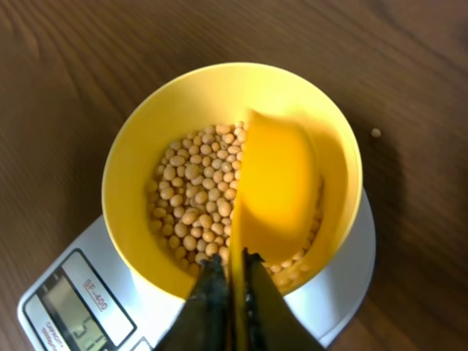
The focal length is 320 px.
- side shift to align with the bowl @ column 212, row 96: 7 millimeters left
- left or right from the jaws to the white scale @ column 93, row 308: Left
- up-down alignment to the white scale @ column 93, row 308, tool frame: 86 millimeters down
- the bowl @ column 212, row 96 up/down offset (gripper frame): 37 millimeters up
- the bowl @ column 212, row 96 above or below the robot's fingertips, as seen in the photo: Above
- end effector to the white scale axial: 71 millimeters
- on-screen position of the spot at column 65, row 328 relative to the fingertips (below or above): Below
